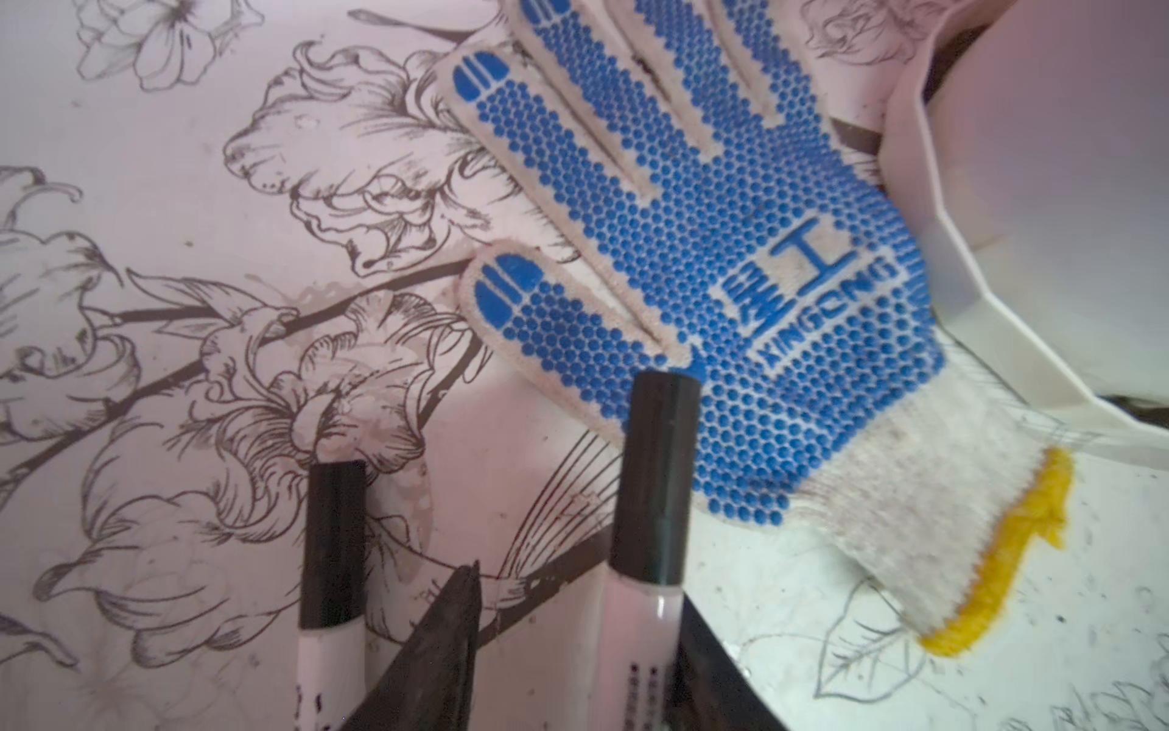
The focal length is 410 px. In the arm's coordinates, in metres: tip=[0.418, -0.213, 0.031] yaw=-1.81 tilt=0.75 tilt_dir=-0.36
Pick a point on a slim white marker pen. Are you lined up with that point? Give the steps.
Slim white marker pen: at (651, 516)
Spot straight below the gripper: (551, 579)
Gap right in the picture: about 0.013 m
Gap up in the picture: about 0.019 m
Picture right, in the arm's axes = (cos(yaw), sin(yaw)) = (cos(-1.81), sin(-1.81)) = (-0.237, -0.972)
Picture up, in the arm's axes = (-sin(yaw), cos(yaw)) = (0.972, -0.237)
Move = gap right * picture right + gap up * picture up = 0.013 * (-0.237, -0.972) + 0.019 * (0.972, -0.237) = (0.015, -0.017) m
Goal = tip + move = (0.418, -0.213) + (0.015, -0.017) = (0.433, -0.230) m
Length of the move = sqrt(0.015^2 + (-0.017)^2) = 0.023 m
Lined up (within 0.02 m)? 0.023 >= 0.02, so no
